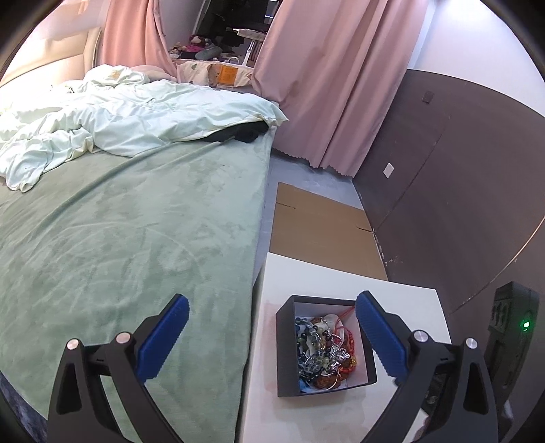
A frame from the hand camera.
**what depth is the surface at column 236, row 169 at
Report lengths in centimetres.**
52.0 cm

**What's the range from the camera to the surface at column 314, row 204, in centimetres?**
133.9 cm

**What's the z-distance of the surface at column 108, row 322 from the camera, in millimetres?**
185 mm

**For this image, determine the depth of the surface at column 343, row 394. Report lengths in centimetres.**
21.0 cm

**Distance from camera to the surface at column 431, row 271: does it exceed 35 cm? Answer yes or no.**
Yes

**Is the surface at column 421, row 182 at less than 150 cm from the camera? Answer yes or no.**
Yes

